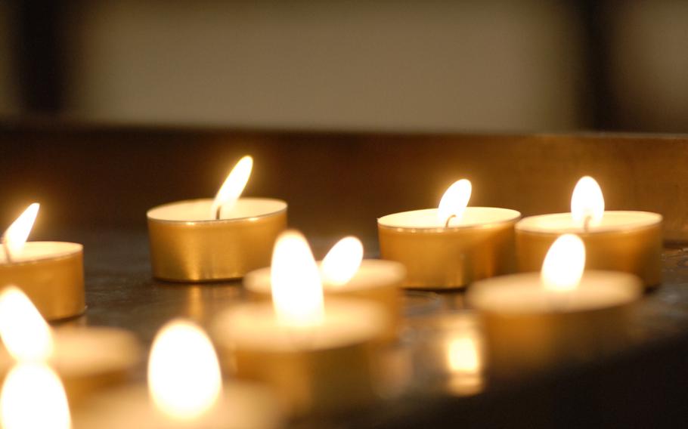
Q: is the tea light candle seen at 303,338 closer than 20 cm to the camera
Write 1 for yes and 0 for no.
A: 0
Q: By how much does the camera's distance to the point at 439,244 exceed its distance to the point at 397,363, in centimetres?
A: 8.6
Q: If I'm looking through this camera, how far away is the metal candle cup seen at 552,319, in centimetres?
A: 39.6
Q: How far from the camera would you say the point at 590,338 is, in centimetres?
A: 39.8
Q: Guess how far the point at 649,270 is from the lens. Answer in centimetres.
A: 48.4
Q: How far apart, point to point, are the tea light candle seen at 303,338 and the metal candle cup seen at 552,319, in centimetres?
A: 5.8
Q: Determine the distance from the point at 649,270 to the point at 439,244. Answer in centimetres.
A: 5.8
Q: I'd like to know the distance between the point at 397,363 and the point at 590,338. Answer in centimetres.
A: 4.5
